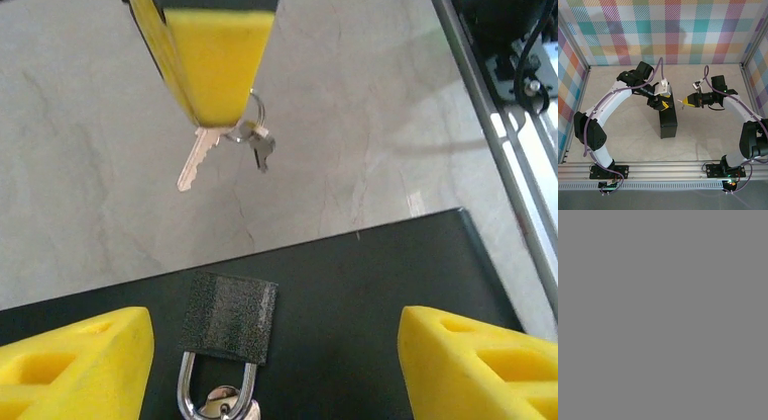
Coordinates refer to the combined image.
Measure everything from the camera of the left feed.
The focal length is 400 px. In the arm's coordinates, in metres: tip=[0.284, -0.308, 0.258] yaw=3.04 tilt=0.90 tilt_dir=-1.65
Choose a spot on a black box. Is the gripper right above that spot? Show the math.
Black box: at (379, 300)
Spot straight below the gripper: (280, 343)
Offset right in the image ≈ 0.039 m
Offset up in the image ≈ 0.015 m
Image right, in the arm's axes = (cos(yaw), sin(yaw)) = (cos(3.04), sin(3.04)) = (-0.995, 0.101)
Image up, in the arm's axes = (-sin(yaw), cos(yaw)) = (-0.101, -0.995)
Move = offset right * image right + offset up * image up = 0.039 * (-0.995, 0.101) + 0.015 * (-0.101, -0.995) = (-0.040, -0.011) m
New position = tip + move = (0.284, -0.308) + (-0.040, -0.011) = (0.244, -0.319) m
Length of the move = sqrt((-0.040)^2 + (-0.011)^2) = 0.041 m
Lined up (within 0.02 m)? 0.041 >= 0.02, so no
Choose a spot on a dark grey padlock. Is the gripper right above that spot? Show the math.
Dark grey padlock: at (226, 315)
Spot straight below the gripper: (280, 343)
Offset right in the image ≈ -0.019 m
Offset up in the image ≈ 0.009 m
Image right, in the arm's axes = (cos(yaw), sin(yaw)) = (cos(3.04), sin(3.04)) = (-0.995, 0.101)
Image up, in the arm's axes = (-sin(yaw), cos(yaw)) = (-0.101, -0.995)
Move = offset right * image right + offset up * image up = -0.019 * (-0.995, 0.101) + 0.009 * (-0.101, -0.995) = (0.018, -0.011) m
New position = tip + move = (0.284, -0.308) + (0.018, -0.011) = (0.302, -0.319) m
Length of the move = sqrt(0.018^2 + (-0.011)^2) = 0.021 m
Lined up (within 0.02 m)? 0.021 >= 0.02, so no
